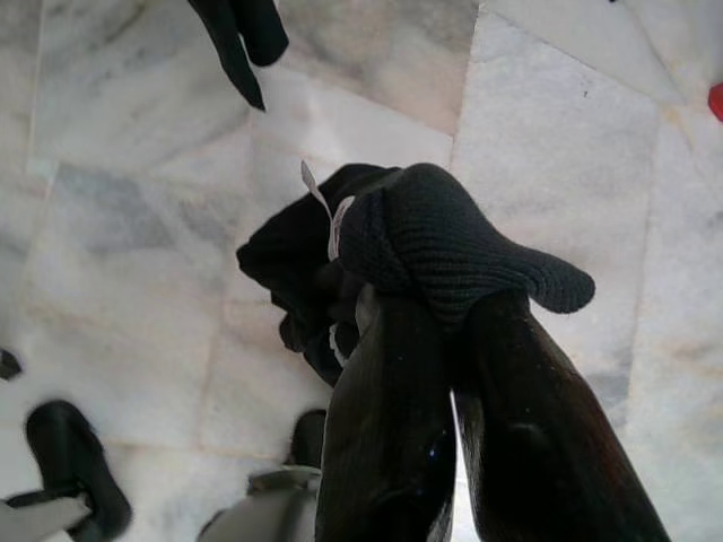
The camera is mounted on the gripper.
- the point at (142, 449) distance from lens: 24 inches
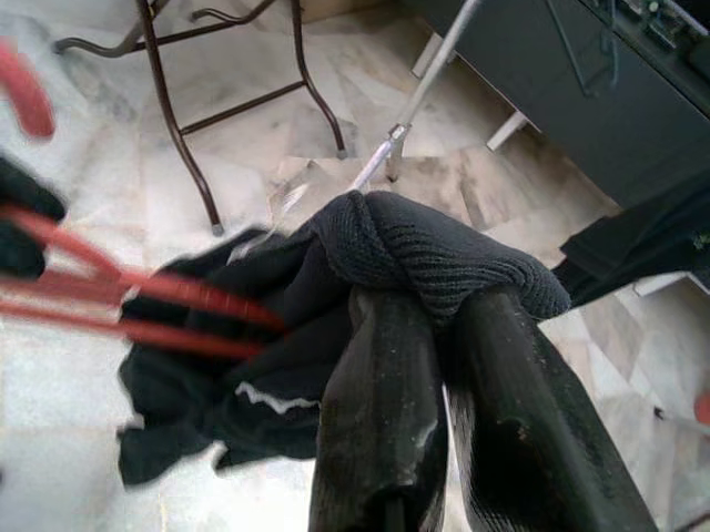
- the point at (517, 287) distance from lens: 3 inches
